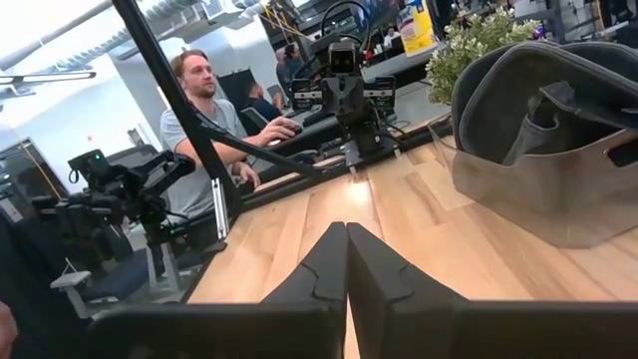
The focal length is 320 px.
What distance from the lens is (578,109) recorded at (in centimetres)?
25.4

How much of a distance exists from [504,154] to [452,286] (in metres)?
0.154

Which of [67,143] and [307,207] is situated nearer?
[307,207]

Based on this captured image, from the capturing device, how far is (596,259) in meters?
0.286

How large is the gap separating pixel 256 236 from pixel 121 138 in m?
4.784

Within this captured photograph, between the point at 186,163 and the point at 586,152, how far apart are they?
0.995 metres

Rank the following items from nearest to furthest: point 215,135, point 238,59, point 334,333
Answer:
point 334,333
point 215,135
point 238,59

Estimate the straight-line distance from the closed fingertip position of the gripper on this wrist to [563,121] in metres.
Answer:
0.265

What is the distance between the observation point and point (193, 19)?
16.449 feet

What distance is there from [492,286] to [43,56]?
18.384 ft

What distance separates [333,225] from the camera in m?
0.101

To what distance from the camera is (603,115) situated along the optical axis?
0.247 metres

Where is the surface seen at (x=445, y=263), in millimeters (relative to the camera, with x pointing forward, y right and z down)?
(362, 145, 92)

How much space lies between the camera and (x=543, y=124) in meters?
0.288

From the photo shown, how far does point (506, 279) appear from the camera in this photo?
0.306 m

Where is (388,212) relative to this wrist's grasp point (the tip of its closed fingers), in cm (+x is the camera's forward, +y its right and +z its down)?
(41.0, 10.6, 3.1)

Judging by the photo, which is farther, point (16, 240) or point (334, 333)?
point (16, 240)

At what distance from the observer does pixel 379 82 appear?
1.934ft

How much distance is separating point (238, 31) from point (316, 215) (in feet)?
17.140

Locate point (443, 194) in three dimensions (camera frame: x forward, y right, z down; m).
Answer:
(0.499, 0.197, 0.020)

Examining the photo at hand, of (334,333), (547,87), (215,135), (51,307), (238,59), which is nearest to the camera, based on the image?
(334,333)

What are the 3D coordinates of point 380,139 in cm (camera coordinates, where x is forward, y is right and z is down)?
(76.6, 15.2, -10.1)

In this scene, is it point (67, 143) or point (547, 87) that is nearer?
point (547, 87)

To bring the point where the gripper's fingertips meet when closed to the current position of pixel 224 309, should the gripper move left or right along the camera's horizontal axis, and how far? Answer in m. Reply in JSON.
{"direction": "left", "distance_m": 0.020}

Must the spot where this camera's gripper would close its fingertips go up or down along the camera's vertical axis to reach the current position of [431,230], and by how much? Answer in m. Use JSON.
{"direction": "down", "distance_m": 0.047}

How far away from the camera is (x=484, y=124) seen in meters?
0.363

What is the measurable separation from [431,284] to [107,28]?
17.931 feet
